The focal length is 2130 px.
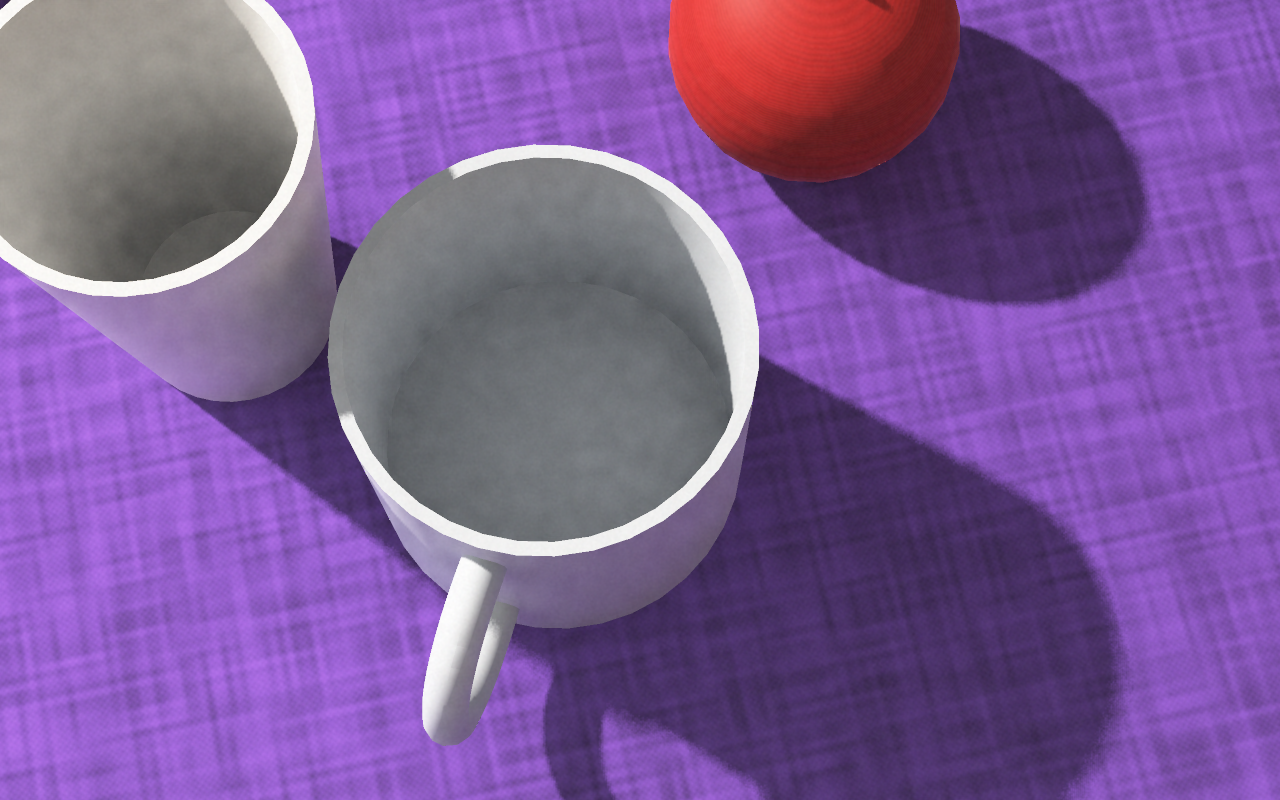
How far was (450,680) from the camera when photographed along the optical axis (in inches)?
17.34

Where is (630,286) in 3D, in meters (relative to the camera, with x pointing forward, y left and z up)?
(0.526, 0.002, 0.028)

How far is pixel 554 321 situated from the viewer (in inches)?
20.92

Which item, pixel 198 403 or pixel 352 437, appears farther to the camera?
pixel 198 403

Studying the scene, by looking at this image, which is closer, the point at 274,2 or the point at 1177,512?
the point at 1177,512

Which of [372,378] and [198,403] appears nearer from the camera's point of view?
[372,378]

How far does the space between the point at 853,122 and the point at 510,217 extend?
3.28 inches

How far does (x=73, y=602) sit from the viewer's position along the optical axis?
1.693 feet

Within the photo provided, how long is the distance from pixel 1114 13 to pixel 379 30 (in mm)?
193

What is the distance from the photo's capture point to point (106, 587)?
51.7 cm

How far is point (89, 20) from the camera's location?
0.451 m

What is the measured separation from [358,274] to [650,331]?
4.03 inches

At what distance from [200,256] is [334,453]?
6.2 centimetres

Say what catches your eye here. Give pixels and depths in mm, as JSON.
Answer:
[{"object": "mug", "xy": [543, 396], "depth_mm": 526}]

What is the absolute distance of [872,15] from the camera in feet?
1.604

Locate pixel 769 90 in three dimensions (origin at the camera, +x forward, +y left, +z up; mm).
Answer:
(493, -30, 72)

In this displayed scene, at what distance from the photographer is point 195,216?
1.764ft

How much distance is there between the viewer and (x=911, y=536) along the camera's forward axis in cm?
52.0
